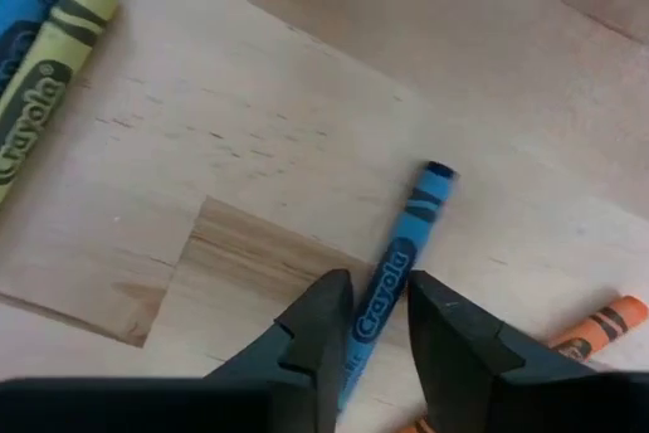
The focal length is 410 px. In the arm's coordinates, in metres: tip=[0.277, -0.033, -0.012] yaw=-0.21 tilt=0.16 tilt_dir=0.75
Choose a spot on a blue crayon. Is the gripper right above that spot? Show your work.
Blue crayon: at (429, 195)
Spot straight below the gripper: (384, 292)
Offset right in the picture: about 0.011 m
Offset up in the picture: about 0.026 m
Picture right, in the arm's axes = (cos(yaw), sin(yaw)) = (cos(-0.21), sin(-0.21)) = (0.978, -0.208)
Picture up, in the arm's axes = (-sin(yaw), cos(yaw)) = (0.208, 0.978)
Move = offset right * picture right + offset up * picture up = 0.011 * (0.978, -0.208) + 0.026 * (0.208, 0.978) = (0.016, 0.023) m
Goal = tip + move = (0.277, -0.033) + (0.016, 0.023) = (0.293, -0.010) m
Distance to move = sqrt(0.016^2 + 0.023^2) = 0.028 m
Lined up (within 0.02 m)? 0.028 >= 0.02, so no
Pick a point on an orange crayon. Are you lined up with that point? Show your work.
Orange crayon: at (586, 339)
Spot straight below the gripper: (384, 292)
Offset right in the picture: about 0.060 m
Offset up in the picture: about -0.016 m
Picture right, in the arm's axes = (cos(yaw), sin(yaw)) = (cos(-0.21), sin(-0.21)) = (0.978, -0.208)
Picture up, in the arm's axes = (-sin(yaw), cos(yaw)) = (0.208, 0.978)
Move = offset right * picture right + offset up * picture up = 0.060 * (0.978, -0.208) + (-0.016) * (0.208, 0.978) = (0.055, -0.028) m
Goal = tip + move = (0.277, -0.033) + (0.055, -0.028) = (0.332, -0.061) m
Distance to move = sqrt(0.055^2 + (-0.028)^2) = 0.062 m
Lined up (within 0.02 m)? 0.062 >= 0.02, so no
